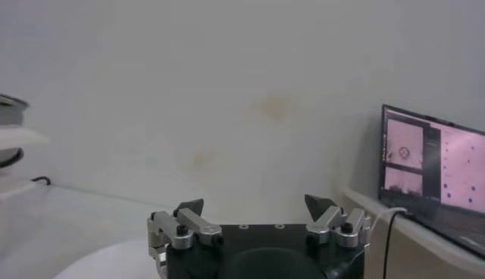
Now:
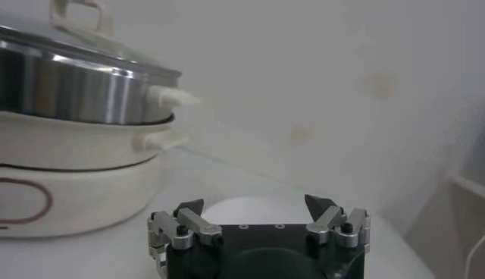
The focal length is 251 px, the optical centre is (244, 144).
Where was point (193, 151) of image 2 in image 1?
[83, 189]
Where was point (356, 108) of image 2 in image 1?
[254, 131]
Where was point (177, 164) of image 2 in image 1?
[55, 208]
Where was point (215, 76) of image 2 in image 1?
[105, 105]
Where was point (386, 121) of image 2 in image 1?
[283, 143]
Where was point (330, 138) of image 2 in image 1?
[232, 162]
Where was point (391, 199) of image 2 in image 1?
[295, 216]
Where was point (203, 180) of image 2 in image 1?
[84, 225]
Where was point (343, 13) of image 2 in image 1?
[234, 42]
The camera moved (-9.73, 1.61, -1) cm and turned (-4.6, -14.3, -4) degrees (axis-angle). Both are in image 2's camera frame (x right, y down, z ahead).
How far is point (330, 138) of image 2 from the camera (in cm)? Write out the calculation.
Same point in image 1: (232, 162)
Lens distortion: small
Corrected for the turn = (232, 162) rotated by (4.6, 14.3, 4) degrees = (295, 143)
Parallax in x = 295 - 330 = -35 px
Pixels from centre = 295 - 244 = 51 px
Depth = (focal length · move right - pixels from centre · move ahead) / parallax = (251 · (-9.73) - 51 · (-1)) / (-35) = (-2442.23 - (-51)) / (-35) = -2391.23 / (-35) = 68.3 cm
